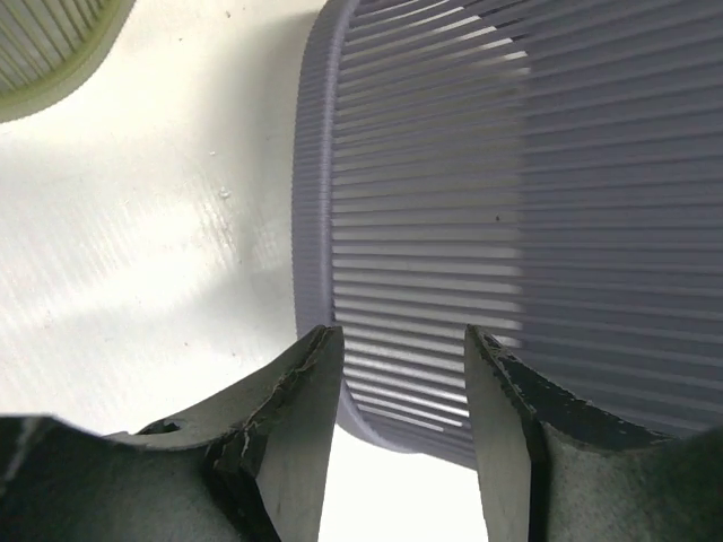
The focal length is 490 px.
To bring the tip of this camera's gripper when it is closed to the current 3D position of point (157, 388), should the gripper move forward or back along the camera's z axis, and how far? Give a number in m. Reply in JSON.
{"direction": "forward", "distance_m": 0.125}

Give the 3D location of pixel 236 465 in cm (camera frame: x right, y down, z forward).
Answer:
(-1.6, 2.5, 6.4)

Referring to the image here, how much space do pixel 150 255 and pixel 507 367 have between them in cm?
21.9

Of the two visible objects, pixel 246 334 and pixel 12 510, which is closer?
pixel 12 510

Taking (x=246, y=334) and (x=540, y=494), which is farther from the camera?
(x=246, y=334)

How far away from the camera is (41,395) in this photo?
254 millimetres

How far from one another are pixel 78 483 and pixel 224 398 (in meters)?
0.05

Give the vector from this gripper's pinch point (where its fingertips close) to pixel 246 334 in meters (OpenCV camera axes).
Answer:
(-0.077, 0.012, 0.140)

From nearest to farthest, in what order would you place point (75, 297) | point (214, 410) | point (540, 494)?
point (540, 494), point (214, 410), point (75, 297)

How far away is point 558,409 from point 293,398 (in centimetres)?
4.8

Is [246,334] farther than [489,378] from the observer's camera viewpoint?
Yes

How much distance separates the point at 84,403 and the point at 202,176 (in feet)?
0.43

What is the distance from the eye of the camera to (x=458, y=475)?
13.57 inches

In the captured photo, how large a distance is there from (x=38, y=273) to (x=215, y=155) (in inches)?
4.02

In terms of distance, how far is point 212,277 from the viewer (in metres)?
0.28

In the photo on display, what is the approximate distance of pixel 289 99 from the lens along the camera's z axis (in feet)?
0.95

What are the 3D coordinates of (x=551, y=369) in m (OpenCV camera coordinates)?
(0.067, 0.036, 0.168)

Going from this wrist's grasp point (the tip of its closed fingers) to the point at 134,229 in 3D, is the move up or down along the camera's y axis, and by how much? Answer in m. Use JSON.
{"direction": "up", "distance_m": 0.046}

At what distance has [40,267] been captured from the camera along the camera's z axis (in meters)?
0.25

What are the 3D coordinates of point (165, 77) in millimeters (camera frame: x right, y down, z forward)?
(-101, -99, 267)

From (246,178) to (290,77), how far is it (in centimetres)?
6.5

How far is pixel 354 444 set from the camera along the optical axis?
31.4 centimetres

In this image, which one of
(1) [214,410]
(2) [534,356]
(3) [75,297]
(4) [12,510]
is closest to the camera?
(4) [12,510]

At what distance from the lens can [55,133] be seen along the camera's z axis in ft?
0.82

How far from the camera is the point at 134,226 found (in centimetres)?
26.5

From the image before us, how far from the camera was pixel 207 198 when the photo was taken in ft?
0.91

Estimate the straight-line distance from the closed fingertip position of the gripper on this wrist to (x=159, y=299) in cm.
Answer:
17.1
